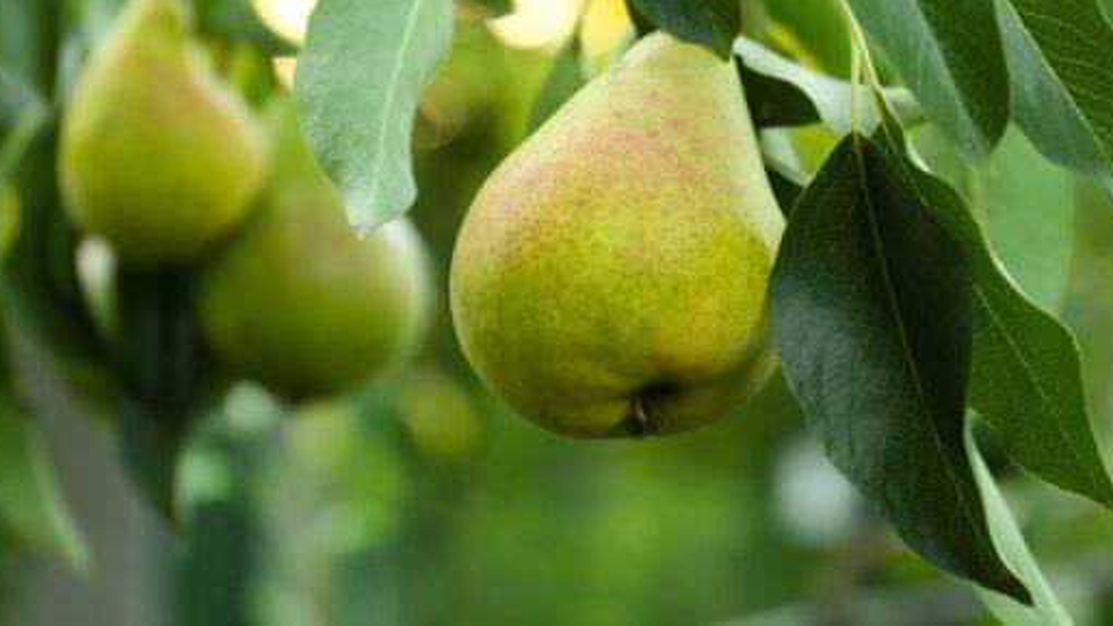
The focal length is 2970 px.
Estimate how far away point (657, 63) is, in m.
0.640
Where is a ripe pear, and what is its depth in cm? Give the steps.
Pixel: (626, 254)
Edge pixels: (566, 432), (691, 46)
Span in the image = sqrt((691 - 566)^2 + (432 - 46)^2) = 406 px
Physical span ≈ 8.2 cm
Depth = focal length * physical span / span in the image = 2970 * 8.2 / 406 = 60.0 cm
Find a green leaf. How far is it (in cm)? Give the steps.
Pixel: (886, 356)
Edge pixels: (830, 157), (956, 572)
Span in the image = sqrt((956 - 830)^2 + (572 - 157)^2) = 434 px
Physical span ≈ 8.5 cm
Depth = focal length * physical span / span in the image = 2970 * 8.5 / 434 = 58.2 cm
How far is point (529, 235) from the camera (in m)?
0.591
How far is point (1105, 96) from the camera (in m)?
0.608
